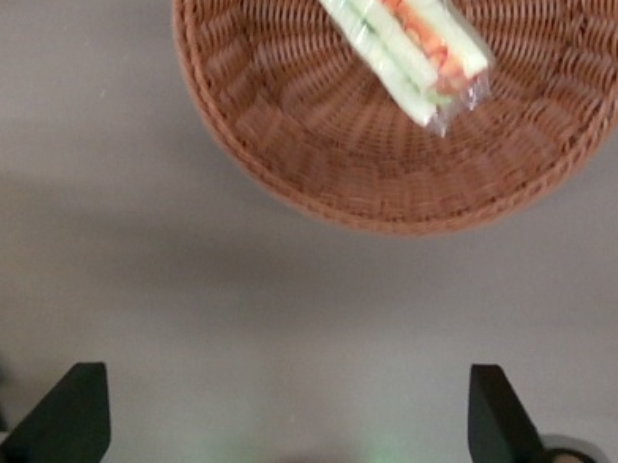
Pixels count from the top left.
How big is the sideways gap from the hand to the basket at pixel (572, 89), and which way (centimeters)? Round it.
right 17

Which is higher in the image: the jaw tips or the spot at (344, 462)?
the jaw tips

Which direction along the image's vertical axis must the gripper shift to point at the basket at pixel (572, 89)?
up

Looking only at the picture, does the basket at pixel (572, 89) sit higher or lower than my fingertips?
higher

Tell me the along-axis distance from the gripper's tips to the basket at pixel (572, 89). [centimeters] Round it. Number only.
26

